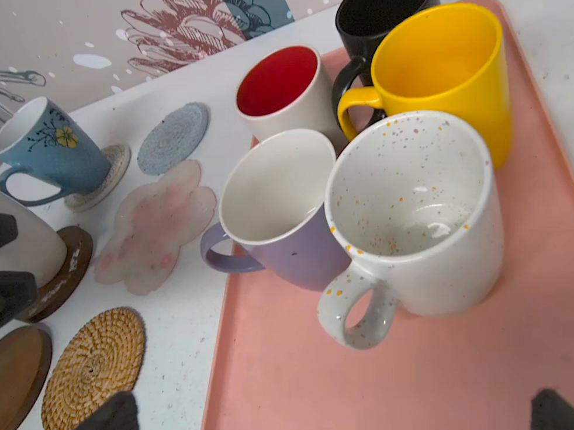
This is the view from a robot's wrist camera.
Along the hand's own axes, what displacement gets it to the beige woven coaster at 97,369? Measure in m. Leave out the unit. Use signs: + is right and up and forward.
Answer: (-0.208, -0.207, 0.183)
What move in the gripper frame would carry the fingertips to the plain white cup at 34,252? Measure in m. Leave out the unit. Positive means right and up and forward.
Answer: (-0.311, -0.158, 0.280)
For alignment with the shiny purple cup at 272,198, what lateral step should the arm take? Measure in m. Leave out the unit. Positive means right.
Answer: -0.044
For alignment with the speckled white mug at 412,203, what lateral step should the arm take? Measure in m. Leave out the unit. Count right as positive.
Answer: 0.060
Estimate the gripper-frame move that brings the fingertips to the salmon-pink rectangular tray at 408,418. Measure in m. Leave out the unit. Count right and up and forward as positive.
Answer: (0.045, -0.131, 0.086)
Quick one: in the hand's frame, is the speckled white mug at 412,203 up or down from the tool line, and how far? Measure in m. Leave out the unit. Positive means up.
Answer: -0.054
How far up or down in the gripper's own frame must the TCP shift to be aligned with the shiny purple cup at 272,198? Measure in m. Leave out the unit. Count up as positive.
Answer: -0.055
